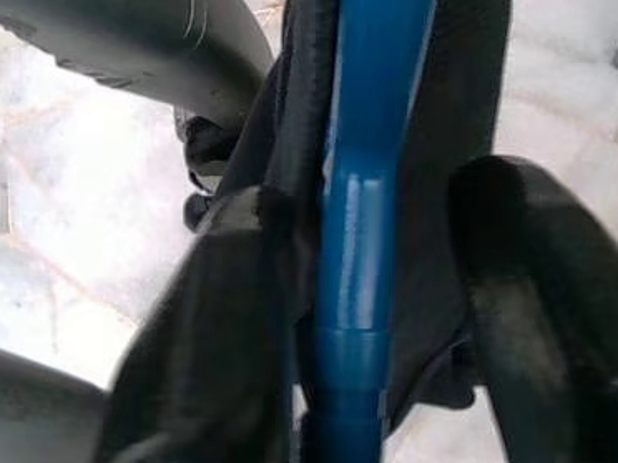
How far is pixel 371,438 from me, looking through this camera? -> 9.1 centimeters.
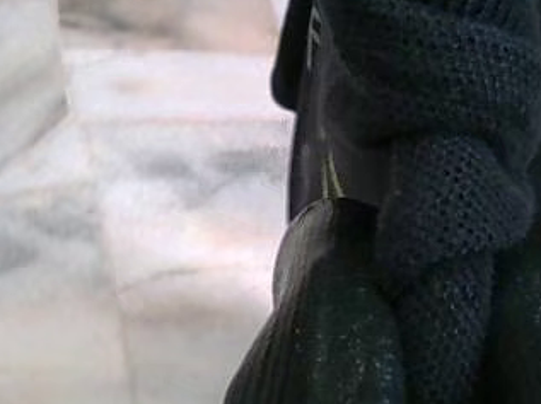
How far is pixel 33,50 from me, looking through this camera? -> 101.2 centimeters.
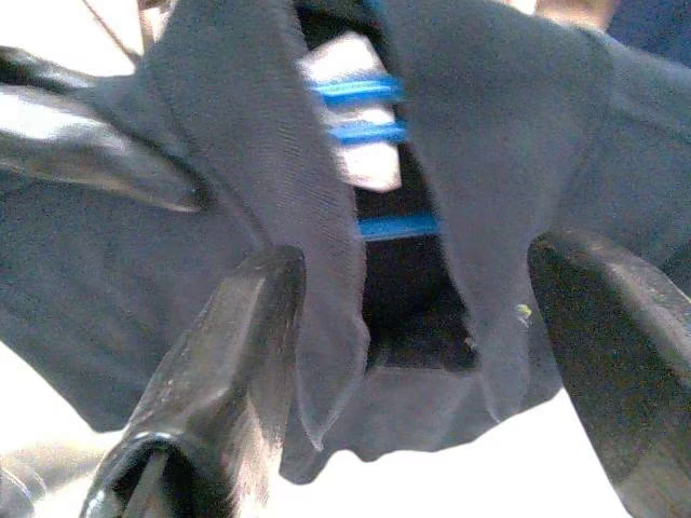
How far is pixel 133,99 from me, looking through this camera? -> 12.6 centimeters.
